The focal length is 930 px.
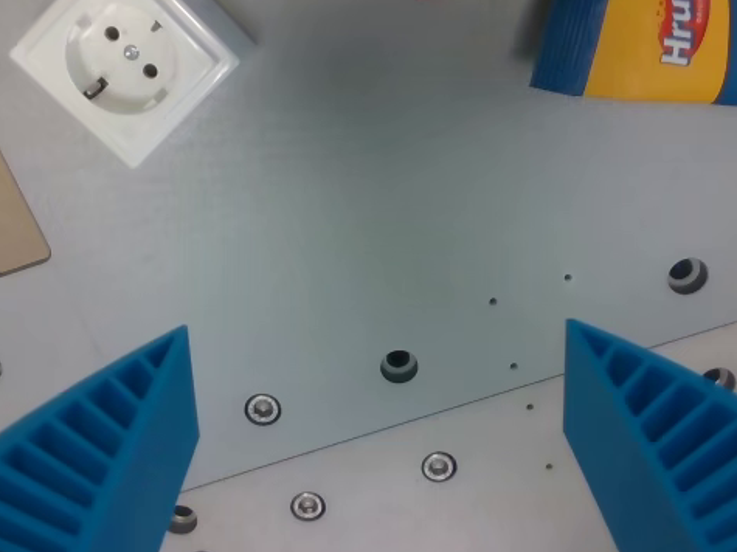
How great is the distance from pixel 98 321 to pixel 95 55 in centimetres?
11.0

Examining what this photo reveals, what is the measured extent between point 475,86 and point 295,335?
0.12 m

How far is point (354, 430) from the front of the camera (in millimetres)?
397

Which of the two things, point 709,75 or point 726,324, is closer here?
point 709,75

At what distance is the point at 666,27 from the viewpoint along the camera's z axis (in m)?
0.31

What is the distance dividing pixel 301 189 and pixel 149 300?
7.6 cm

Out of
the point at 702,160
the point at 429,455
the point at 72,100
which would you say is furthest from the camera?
the point at 429,455

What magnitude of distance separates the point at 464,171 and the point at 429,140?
1.8 cm

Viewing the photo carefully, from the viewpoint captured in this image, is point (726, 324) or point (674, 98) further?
point (726, 324)

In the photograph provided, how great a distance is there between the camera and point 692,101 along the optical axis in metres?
0.32

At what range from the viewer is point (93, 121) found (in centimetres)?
31.3

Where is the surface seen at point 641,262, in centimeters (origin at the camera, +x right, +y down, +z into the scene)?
(10.7, -0.5, 36.9)

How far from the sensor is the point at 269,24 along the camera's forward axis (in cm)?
32.8

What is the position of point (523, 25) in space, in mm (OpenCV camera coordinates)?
(54, -88, 331)

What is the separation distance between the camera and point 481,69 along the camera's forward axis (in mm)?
336

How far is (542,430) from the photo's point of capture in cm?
40.0

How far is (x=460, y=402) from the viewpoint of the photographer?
0.39 metres

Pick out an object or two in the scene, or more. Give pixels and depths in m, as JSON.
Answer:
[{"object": "bare grey metal table", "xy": [380, 207], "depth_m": 0.357}]
